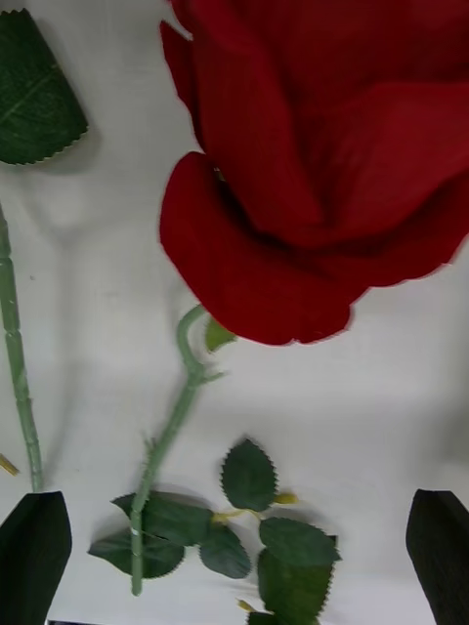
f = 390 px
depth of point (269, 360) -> ~15.8cm.
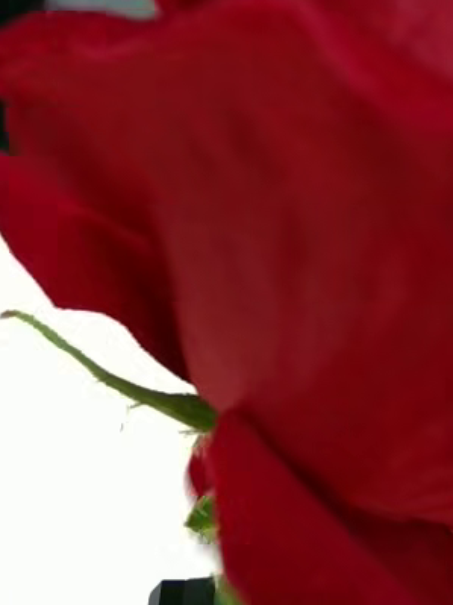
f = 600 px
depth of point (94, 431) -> ~38.1cm.
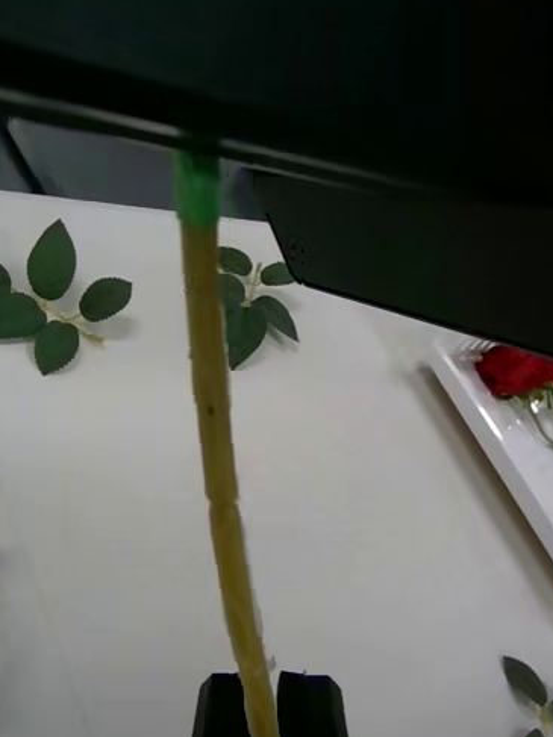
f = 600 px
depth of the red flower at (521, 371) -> ~73.3cm.
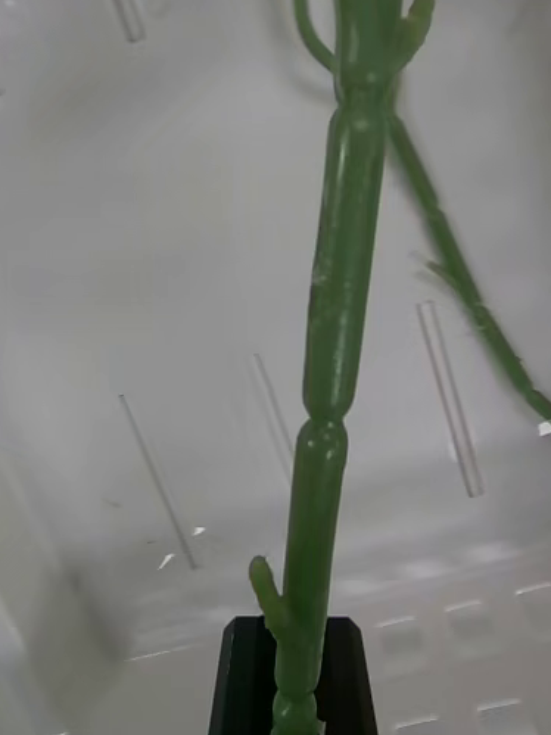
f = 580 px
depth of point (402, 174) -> ~17.6cm.
